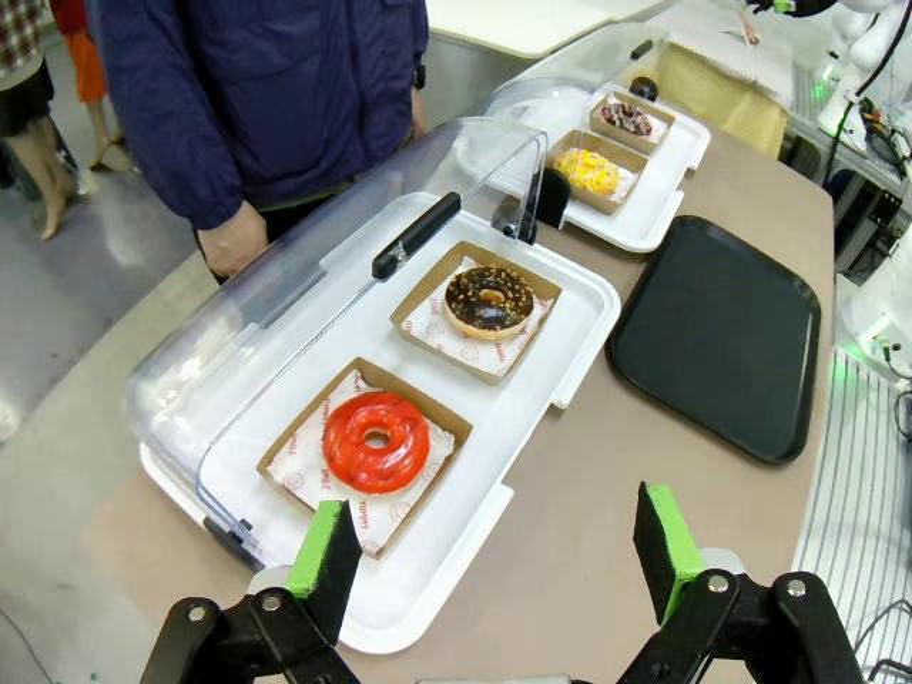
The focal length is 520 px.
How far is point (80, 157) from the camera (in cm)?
208.1
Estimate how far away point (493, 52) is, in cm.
108.5
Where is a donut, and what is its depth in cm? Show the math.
Position in the image: (368, 469)
Edge pixels: (322, 442), (428, 442)
Span in the image = 428 - 322 = 106 px
Real span ≈ 8.9 cm
Depth = focal length * real span / span in the image = 520 * 8.9 / 106 = 43.7 cm
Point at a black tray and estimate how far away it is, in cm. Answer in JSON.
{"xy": [717, 331], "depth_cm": 58.5}
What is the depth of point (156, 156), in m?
0.471
